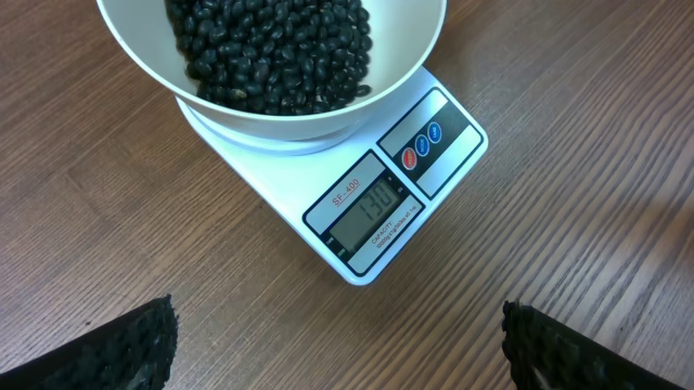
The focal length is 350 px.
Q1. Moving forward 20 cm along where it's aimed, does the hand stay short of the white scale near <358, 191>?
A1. nope

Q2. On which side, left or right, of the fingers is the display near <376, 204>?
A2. Pretty sure it's right.

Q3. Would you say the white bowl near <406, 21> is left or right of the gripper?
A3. Easy: right.

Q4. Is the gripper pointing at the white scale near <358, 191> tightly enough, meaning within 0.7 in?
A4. nope

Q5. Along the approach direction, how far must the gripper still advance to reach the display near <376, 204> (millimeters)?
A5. 140 mm or so.

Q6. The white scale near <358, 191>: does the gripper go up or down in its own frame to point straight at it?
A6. The gripper should go down.

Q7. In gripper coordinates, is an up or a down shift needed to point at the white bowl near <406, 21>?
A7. It's up in the gripper's frame.

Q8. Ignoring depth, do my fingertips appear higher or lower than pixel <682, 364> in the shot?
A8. In the shot, the fingertips appear higher than pixel <682, 364>.

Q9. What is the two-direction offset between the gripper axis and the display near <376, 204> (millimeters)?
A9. The gripper should go 20 mm to the right and 37 mm down.

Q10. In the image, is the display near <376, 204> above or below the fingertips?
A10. The display near <376, 204> appears above the fingertips in the image.

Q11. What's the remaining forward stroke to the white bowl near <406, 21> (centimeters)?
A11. Still 17 cm.

